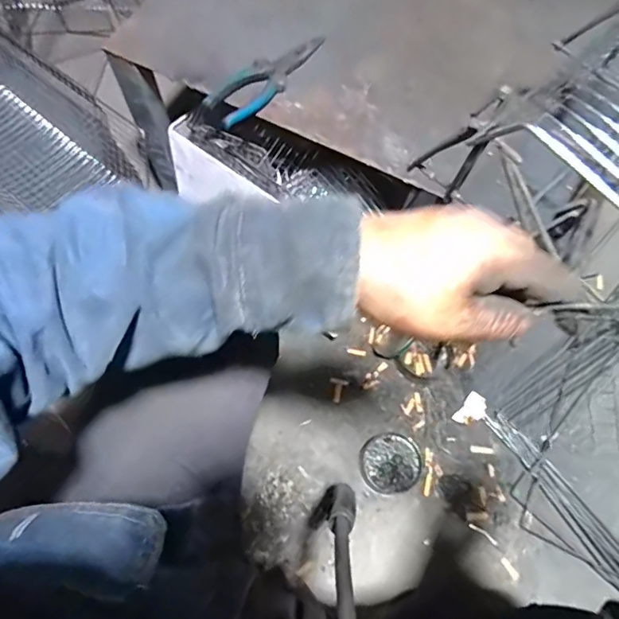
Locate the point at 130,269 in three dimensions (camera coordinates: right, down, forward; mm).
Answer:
(-84, -19, 228)

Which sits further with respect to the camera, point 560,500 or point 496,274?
point 560,500

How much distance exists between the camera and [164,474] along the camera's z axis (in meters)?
0.404

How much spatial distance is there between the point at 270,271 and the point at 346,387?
64.6cm

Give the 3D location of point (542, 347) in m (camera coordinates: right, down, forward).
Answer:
(0.418, 0.068, 0.870)

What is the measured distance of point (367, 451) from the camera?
2.575 feet

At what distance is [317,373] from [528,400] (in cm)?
37.3

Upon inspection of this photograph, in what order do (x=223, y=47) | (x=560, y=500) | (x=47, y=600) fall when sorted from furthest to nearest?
(x=560, y=500) > (x=223, y=47) > (x=47, y=600)

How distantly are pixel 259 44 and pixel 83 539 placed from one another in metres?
0.649

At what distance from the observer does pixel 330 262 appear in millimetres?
226

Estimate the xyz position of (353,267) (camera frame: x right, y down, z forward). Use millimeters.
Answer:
(21, -20, 227)

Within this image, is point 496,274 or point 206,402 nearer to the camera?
point 496,274

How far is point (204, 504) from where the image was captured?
0.425 meters

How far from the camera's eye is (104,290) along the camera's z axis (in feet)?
0.759

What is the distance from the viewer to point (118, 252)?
226 millimetres

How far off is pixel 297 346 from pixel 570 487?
501 mm

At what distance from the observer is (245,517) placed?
0.768 metres

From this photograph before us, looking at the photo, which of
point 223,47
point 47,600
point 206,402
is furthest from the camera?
point 223,47

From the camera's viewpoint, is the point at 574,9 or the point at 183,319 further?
the point at 574,9

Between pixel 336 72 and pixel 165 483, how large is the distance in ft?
1.701

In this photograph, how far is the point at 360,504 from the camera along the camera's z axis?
78.2cm

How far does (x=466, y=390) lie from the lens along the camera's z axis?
84.7 cm

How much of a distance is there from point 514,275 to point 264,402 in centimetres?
65.6
